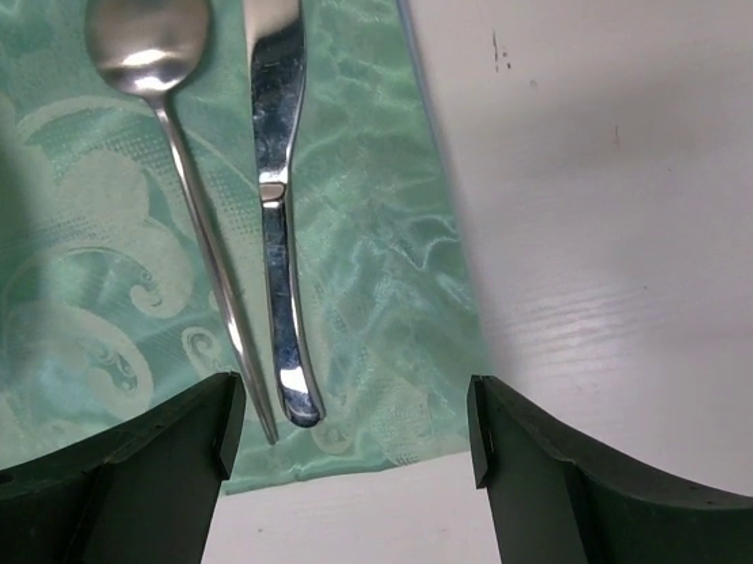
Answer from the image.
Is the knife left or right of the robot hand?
left

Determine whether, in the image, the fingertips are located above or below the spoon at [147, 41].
below

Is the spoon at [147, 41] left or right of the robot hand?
left

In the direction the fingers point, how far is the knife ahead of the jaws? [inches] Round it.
around 5 inches

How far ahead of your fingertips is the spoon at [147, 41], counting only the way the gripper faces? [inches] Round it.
around 5 inches

